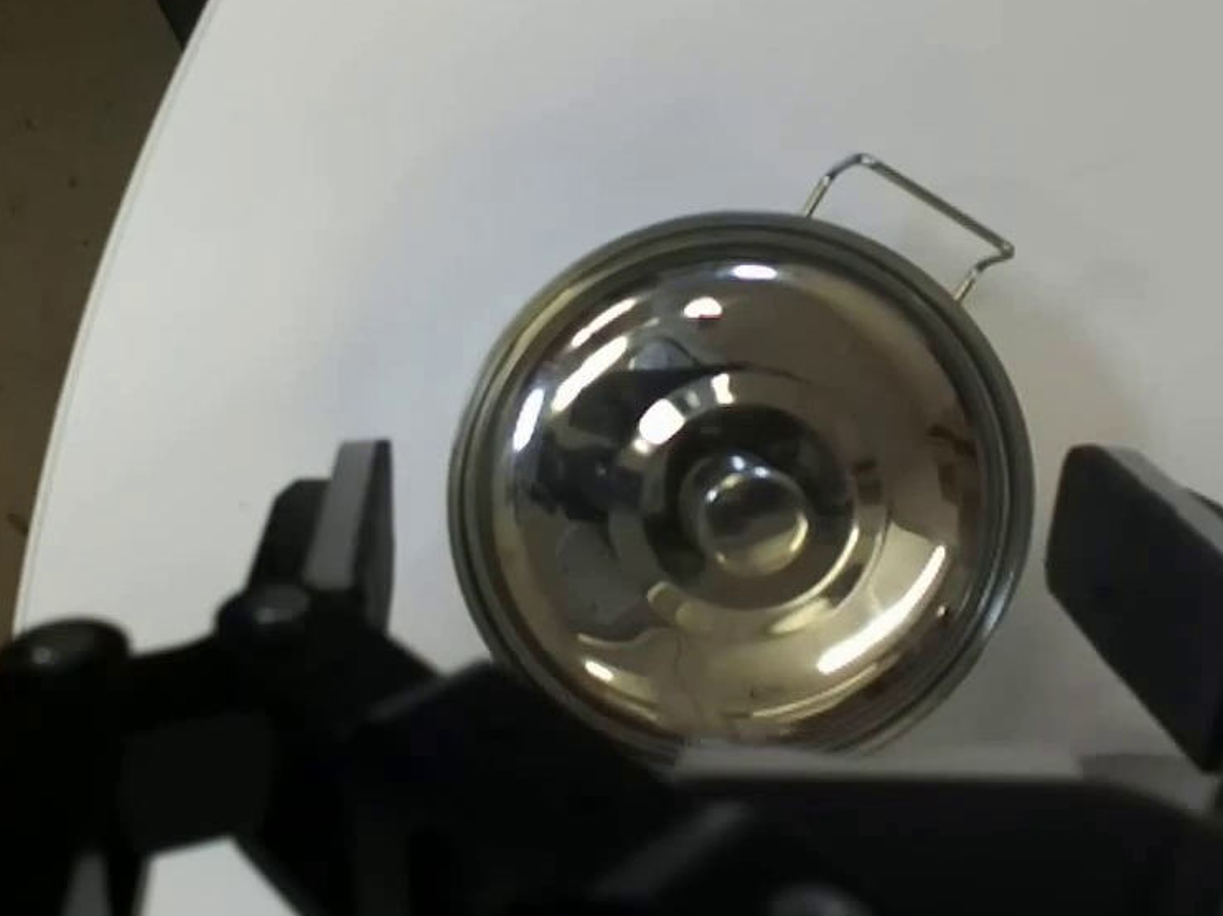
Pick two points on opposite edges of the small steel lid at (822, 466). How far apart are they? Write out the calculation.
Actual span ≈ 10.2 cm
Endpoints: (460, 574), (1018, 408)
Span in the image = √((1018 - 460)² + (574 - 408)²) = 582 px
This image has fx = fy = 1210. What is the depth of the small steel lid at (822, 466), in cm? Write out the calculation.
Depth = focal length · actual span / span in the image = 1210 · 10.2 / 582 = 21.2 cm
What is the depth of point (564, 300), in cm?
21.5
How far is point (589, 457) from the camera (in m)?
0.21
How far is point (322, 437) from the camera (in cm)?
25.4
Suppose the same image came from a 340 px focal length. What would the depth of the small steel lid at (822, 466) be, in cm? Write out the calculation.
Depth = focal length · actual span / span in the image = 340 · 10.2 / 582 = 6.0 cm
